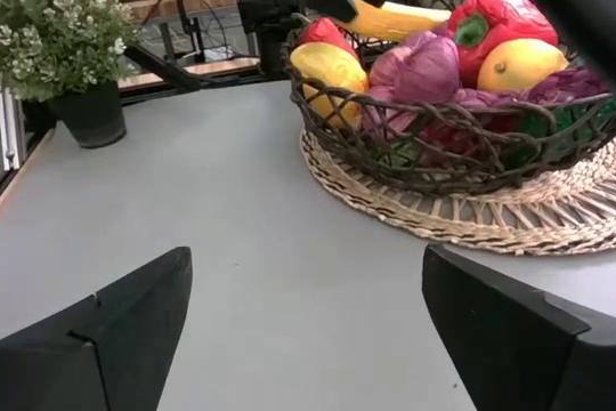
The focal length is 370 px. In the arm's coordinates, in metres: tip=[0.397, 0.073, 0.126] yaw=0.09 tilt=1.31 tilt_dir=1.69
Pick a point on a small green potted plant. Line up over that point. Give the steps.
Small green potted plant: pixel (48, 51)
Where the gripper would land: below the picture
Error right in the picture ≈ -0.238 m
Error up in the picture ≈ 0.304 m
Picture right, in the arm's axes = (cos(yaw), sin(yaw)) = (cos(0.09), sin(0.09)) = (0.996, 0.090)
Picture up, in the arm's axes = (-sin(yaw), cos(yaw)) = (-0.090, 0.996)
Move = error right * picture right + error up * picture up = -0.238 * (0.996, 0.090) + 0.304 * (-0.090, 0.996) = (-0.264, 0.281) m
Goal = tip + move = (0.397, 0.073) + (-0.264, 0.281) = (0.133, 0.354) m
Distance to move = sqrt((-0.264)^2 + 0.281^2) = 0.386 m
Lined up before the move (within 0.02 m)? 0.386 >= 0.02, so no
